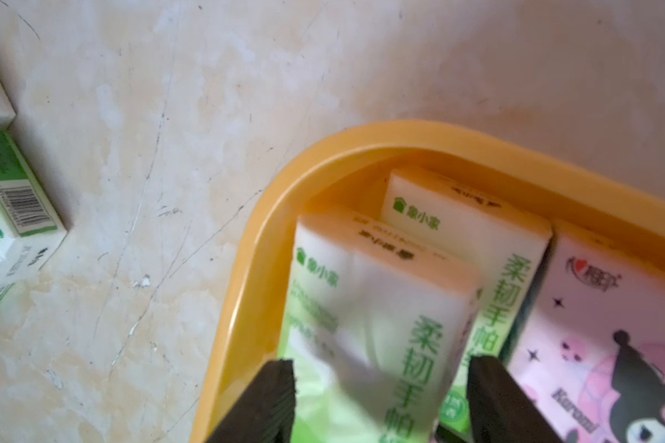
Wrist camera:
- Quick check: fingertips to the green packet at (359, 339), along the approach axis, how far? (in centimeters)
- 0.7 cm
